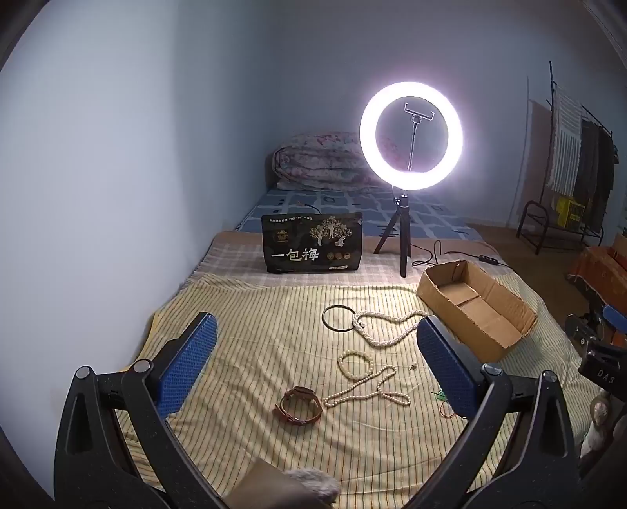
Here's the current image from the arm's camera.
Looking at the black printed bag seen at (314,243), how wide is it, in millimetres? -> about 143 mm
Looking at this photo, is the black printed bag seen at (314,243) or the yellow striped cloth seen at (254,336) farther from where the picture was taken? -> the black printed bag
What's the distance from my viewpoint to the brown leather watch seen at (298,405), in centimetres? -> about 29.4 cm
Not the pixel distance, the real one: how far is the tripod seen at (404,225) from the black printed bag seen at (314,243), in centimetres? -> about 23.4 cm
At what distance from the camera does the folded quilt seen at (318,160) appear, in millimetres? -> about 1248 mm
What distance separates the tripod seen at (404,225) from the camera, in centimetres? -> about 58.3 cm
